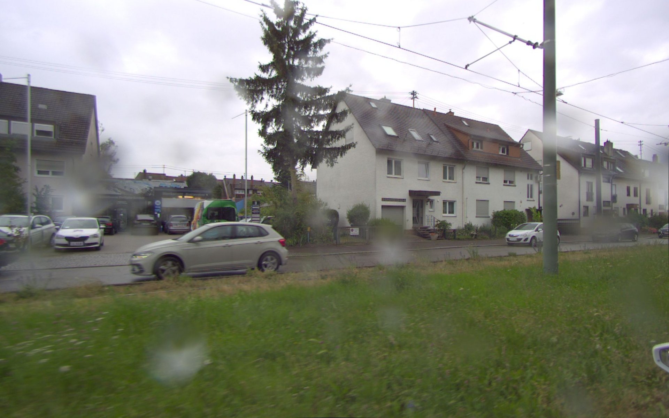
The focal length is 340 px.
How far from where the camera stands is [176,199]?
32.7 meters

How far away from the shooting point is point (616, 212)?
4143 centimetres

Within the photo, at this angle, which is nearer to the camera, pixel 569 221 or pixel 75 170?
pixel 75 170

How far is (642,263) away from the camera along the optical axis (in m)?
8.26

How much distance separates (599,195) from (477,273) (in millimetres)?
43713

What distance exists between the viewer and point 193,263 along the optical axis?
28.5 feet

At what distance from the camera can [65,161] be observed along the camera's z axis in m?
29.9

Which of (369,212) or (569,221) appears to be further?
(569,221)

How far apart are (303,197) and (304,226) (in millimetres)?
1780

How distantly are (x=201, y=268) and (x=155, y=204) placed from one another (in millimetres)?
26524

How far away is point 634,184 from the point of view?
4657 centimetres

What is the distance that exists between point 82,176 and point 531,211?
4099 cm

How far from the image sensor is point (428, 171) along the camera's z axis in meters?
27.7

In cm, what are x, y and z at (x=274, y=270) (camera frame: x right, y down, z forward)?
(-160, 145, 877)

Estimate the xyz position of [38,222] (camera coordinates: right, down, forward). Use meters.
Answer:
(-13.56, 0.45, 15.57)

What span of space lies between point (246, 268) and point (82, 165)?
104 feet

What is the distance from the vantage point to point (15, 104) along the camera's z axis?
3094 centimetres

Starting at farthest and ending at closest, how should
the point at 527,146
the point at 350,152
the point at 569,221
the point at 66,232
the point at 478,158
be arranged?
the point at 527,146 → the point at 569,221 → the point at 478,158 → the point at 350,152 → the point at 66,232

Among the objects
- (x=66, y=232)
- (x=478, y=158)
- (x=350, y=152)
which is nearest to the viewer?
(x=66, y=232)

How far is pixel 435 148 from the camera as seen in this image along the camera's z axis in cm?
2821

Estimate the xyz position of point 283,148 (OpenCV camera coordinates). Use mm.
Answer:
(-3072, -3460, 19505)

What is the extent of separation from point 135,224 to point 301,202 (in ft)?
47.6

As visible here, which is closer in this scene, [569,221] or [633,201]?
[569,221]
